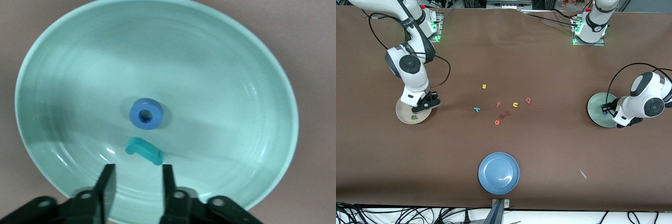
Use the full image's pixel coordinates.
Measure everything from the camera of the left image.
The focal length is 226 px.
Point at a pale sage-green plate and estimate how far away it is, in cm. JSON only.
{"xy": [243, 66], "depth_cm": 14.2}
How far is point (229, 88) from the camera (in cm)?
15.5
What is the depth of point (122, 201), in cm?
20.8
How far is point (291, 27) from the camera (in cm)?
14.0
